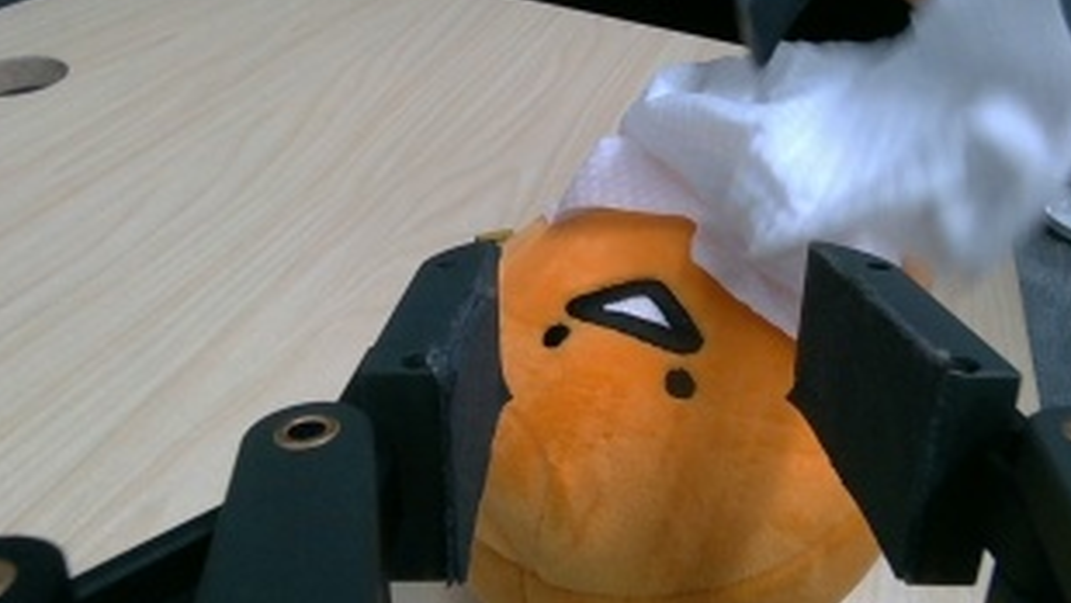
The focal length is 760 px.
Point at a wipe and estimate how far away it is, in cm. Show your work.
Position in the image: (889, 147)
Edges: (696, 259), (1059, 9)
Size in pixels = sqrt((1059 - 696)^2 + (259 - 9)^2) = 441 px
Actual size ≈ 8.7 cm
Depth = focal length * actual size / size in pixels = 760 * 8.7 / 441 = 15.0 cm
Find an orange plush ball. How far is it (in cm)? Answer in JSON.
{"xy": [674, 542], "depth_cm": 14.3}
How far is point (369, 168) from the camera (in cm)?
36.1
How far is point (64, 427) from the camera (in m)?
0.23
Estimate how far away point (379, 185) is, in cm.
35.0
